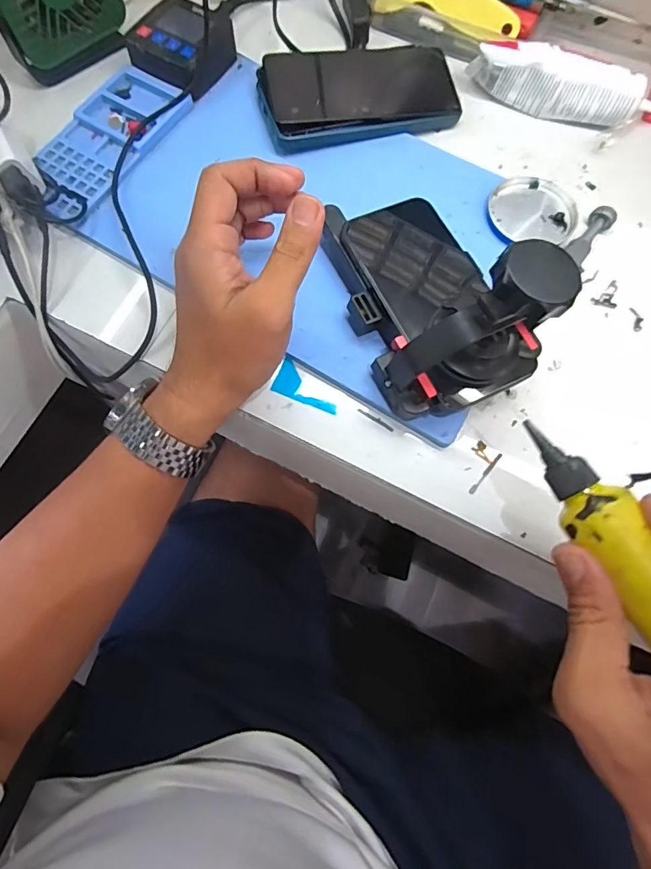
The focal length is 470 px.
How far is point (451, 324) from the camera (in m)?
0.241
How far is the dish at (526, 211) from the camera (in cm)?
35.9
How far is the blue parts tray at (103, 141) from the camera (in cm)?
38.1
